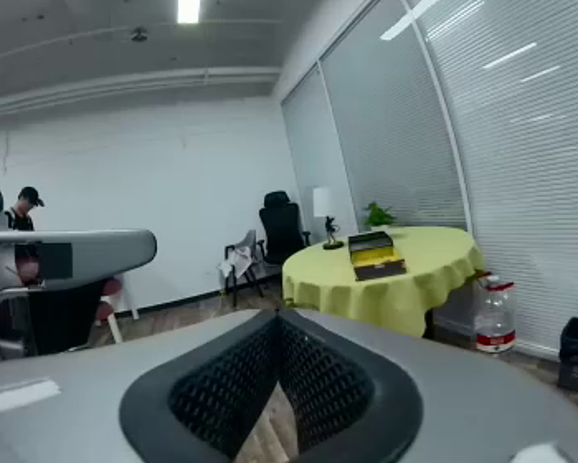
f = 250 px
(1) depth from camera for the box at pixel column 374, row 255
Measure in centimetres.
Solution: 112.0
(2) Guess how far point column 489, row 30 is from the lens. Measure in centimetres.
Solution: 77.6
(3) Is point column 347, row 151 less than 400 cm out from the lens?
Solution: Yes.
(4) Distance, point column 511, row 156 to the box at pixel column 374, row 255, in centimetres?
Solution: 84.8
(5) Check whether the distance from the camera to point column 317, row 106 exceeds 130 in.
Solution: No.
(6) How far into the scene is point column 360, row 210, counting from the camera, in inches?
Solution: 85.6
